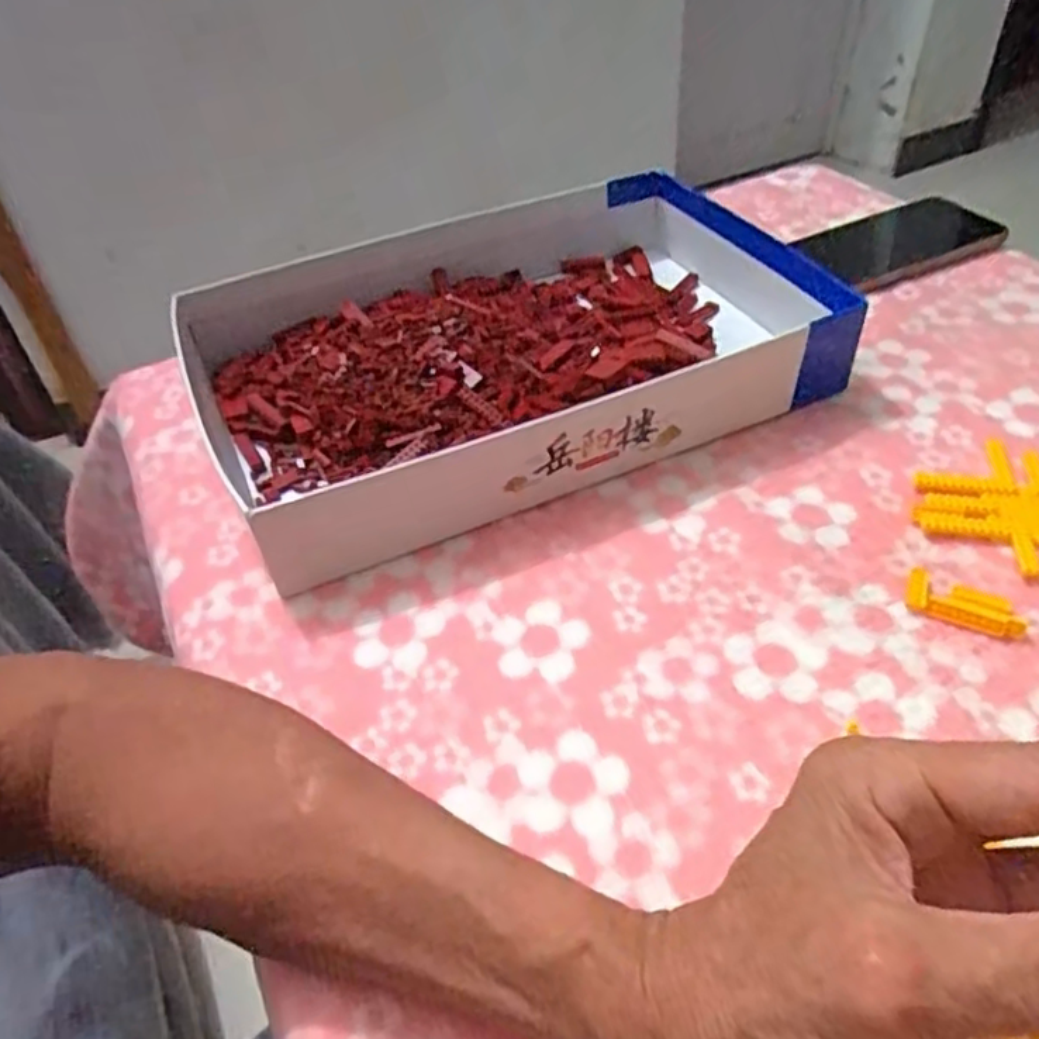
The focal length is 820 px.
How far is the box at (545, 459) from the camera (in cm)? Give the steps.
Edge pixels: (243, 518), (860, 293)
True size across the line of sight ≈ 40.0 cm
Size in the image = √((860 - 243)² + (518 - 293)²) = 657 px
Depth = focal length · true size / size in the image = 820 · 40.0 / 657 = 49.9 cm
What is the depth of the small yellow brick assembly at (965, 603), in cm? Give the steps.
Edge pixels: (905, 585), (1027, 631)
True size across the line of sight ≈ 5.8 cm
Size in the image = √((1027 - 905)² + (631 - 585)²) = 130 px
Depth = focal length · true size / size in the image = 820 · 5.8 / 130 = 36.6 cm
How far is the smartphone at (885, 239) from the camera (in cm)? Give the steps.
Edge pixels: (790, 246), (1008, 231)
True size across the line of sight ≈ 16.2 cm
Size in the image = √((1008 - 790)² + (246 - 231)²) = 219 px
Depth = focal length · true size / size in the image = 820 · 16.2 / 219 = 60.7 cm
